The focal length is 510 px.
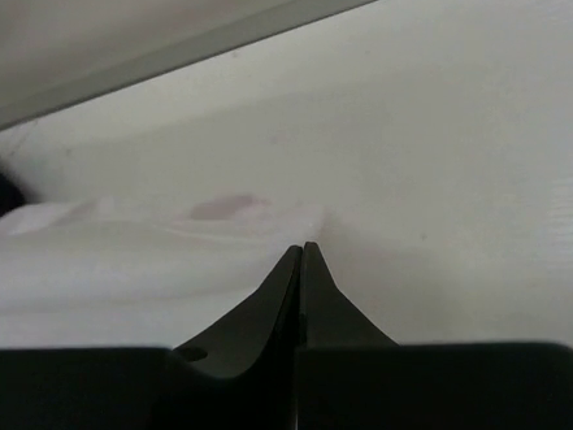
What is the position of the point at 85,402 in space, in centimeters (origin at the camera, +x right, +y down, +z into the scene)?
(-1.3, 1.2, 3.3)

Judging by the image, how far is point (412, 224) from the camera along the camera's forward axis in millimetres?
310

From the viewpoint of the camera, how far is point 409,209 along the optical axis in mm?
311

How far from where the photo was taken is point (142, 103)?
45.4cm

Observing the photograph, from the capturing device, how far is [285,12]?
0.379 meters

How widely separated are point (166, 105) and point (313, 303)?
1.212ft

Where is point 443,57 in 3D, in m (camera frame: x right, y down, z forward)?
(0.098, -0.098, 0.307)

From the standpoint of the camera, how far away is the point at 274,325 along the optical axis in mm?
90

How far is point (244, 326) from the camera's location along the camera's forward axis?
3.55 inches

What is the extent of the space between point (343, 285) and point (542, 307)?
119 mm

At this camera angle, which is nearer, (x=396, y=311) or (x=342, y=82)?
(x=396, y=311)

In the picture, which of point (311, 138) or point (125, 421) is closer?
point (125, 421)

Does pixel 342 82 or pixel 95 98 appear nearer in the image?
pixel 342 82

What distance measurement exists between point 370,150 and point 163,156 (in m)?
0.189

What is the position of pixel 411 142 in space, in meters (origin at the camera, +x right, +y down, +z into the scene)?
(0.078, -0.046, 0.315)

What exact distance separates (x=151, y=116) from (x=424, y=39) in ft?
0.800

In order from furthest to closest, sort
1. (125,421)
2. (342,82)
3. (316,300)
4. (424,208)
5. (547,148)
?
(342,82) → (424,208) → (547,148) → (316,300) → (125,421)

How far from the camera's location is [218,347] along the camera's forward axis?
8.0 centimetres

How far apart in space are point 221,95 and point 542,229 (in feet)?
0.836

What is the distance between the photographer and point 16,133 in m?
0.559

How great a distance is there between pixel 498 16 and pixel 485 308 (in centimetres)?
17.2

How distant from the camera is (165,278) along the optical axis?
1.063 feet

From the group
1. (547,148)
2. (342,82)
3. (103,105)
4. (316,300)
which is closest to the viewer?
(316,300)
